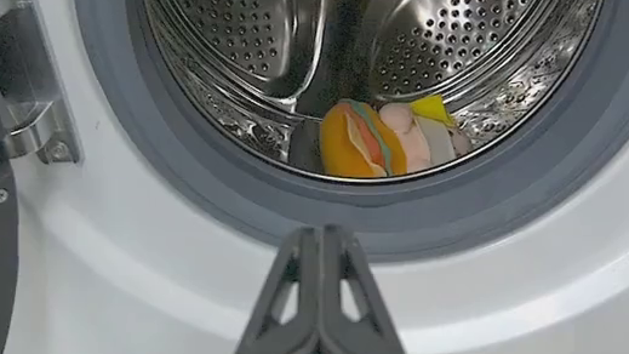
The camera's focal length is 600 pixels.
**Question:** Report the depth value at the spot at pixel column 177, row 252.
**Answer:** approx. 42.6 cm

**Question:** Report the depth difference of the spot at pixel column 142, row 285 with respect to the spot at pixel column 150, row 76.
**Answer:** approx. 5.9 cm

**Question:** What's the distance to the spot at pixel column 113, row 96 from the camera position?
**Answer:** approx. 36.1 cm

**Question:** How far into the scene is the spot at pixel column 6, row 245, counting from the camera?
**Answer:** approx. 33.8 cm

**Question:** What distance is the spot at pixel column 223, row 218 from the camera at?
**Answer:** approx. 40.8 cm

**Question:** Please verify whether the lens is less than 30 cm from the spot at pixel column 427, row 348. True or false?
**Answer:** false

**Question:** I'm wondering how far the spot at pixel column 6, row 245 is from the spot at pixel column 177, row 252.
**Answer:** approx. 11.8 cm

